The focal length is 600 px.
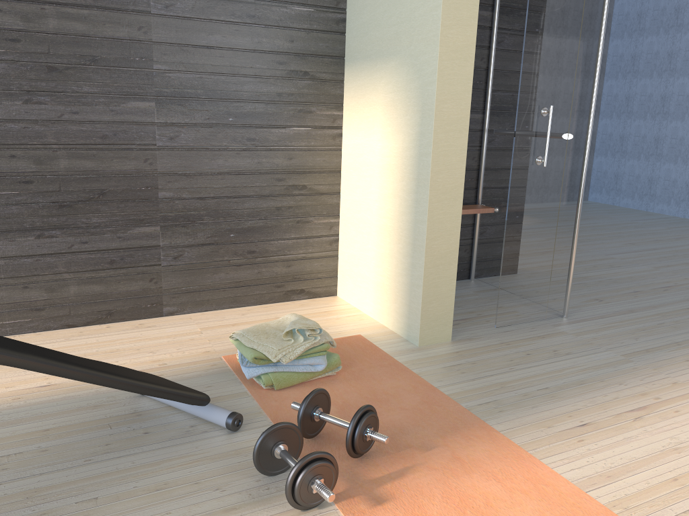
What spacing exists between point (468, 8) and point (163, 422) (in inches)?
82.9

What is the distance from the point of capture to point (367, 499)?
174cm

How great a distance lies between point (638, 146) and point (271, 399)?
22.6 ft

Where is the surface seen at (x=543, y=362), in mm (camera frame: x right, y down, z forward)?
(923, 486, 2771)

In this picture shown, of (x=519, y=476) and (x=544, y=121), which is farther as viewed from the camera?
(x=544, y=121)

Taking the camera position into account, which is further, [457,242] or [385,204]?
[385,204]

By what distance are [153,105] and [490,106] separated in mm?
2084

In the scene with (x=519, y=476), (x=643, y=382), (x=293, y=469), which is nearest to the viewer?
(x=293, y=469)

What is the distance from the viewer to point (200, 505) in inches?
66.8

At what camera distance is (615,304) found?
3678 millimetres

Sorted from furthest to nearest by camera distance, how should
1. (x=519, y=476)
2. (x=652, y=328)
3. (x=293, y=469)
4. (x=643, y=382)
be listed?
(x=652, y=328), (x=643, y=382), (x=519, y=476), (x=293, y=469)

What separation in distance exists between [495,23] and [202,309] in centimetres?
248

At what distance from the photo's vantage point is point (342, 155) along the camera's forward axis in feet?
11.3

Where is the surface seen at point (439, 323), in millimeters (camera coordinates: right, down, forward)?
(468, 322, 2931)

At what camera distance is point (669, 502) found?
1.78 m

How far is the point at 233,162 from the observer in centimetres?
317

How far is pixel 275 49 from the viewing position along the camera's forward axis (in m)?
3.13

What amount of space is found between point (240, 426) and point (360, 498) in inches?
21.7

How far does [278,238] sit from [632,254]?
327cm

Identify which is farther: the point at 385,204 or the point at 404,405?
the point at 385,204

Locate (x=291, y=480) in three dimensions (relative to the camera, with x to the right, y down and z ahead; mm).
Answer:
(-146, 609, 1630)

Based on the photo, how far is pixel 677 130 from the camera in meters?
7.10

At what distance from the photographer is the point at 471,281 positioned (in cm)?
409
